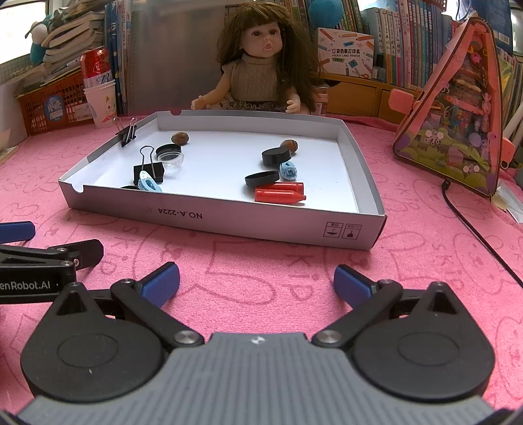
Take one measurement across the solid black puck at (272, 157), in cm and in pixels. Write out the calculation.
True size ≈ 3.3 cm
Opposite edges: (262, 160), (290, 154)
Size in the image = √((290 − 262)² + (160 − 154)²) = 29 px
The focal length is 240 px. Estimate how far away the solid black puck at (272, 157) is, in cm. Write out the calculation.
Distance = focal length × true size / size in the image = 240 × 3.3 / 29 = 27.3 cm
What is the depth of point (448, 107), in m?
0.238
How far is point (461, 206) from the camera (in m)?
0.226
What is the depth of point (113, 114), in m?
0.444
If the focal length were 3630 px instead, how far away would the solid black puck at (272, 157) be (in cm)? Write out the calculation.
Distance = focal length × true size / size in the image = 3630 × 3.3 / 29 = 413.1 cm
